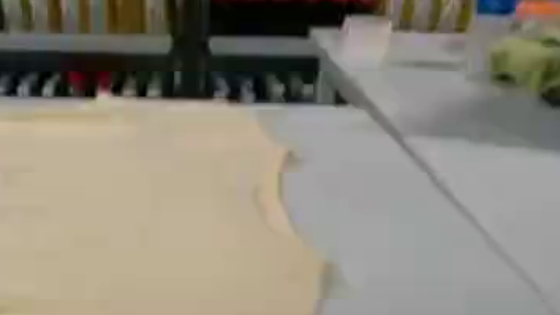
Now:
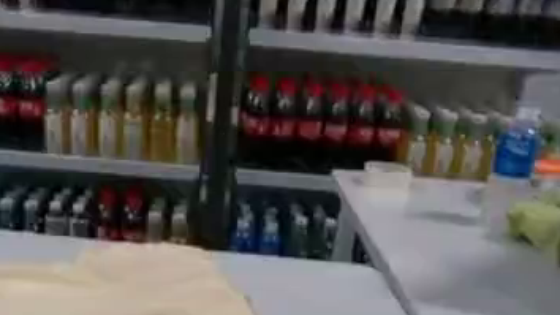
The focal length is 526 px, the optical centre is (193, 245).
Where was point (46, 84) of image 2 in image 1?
out of view
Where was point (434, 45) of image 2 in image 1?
out of view
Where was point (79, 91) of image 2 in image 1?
out of view
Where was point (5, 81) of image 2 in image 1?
out of view
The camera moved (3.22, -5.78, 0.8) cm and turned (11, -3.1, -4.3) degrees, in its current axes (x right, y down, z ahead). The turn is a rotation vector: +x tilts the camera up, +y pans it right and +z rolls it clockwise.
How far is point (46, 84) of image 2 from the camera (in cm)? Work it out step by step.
Same point in image 1: out of view, so can't triangulate
Depth by eye ~ 140.4 cm
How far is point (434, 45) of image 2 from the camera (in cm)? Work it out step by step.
Same point in image 1: out of view, so can't triangulate
Depth by eye ~ 131.1 cm
